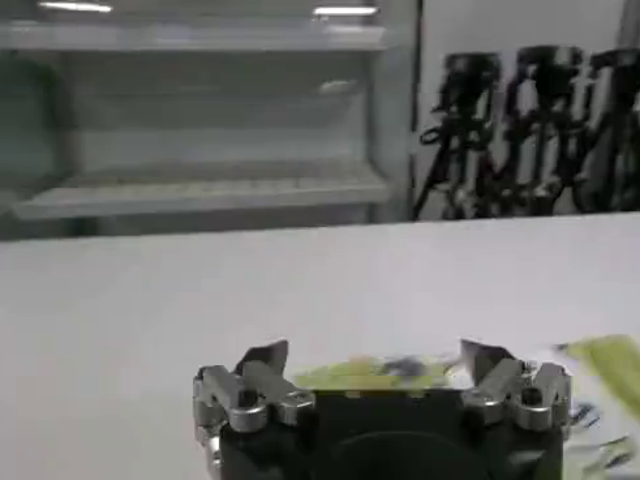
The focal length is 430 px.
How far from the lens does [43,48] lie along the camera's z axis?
0.95 metres

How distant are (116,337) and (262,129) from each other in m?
1.08

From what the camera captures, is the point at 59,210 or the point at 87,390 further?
the point at 59,210

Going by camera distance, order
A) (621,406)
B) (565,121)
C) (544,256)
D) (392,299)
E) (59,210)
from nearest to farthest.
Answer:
(621,406), (392,299), (544,256), (59,210), (565,121)

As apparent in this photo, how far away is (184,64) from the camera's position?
130.1 cm

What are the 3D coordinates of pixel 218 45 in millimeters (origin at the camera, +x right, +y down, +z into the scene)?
(-218, -422, 951)

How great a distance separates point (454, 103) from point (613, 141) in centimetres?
56.2

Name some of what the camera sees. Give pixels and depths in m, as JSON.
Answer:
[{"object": "shirt", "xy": [636, 385], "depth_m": 0.297}]

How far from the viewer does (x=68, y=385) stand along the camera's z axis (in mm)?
330

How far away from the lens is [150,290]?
473 millimetres

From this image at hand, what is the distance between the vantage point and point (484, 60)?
1.07 metres

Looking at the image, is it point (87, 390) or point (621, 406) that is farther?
point (87, 390)

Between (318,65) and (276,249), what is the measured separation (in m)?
0.94

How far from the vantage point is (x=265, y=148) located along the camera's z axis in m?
1.40

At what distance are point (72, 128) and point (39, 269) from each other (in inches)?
38.05

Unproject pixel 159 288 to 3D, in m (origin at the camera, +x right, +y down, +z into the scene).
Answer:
(-0.172, 0.053, 0.476)

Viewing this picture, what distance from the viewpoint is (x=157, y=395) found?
1.036 feet

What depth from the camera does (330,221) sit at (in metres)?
1.46
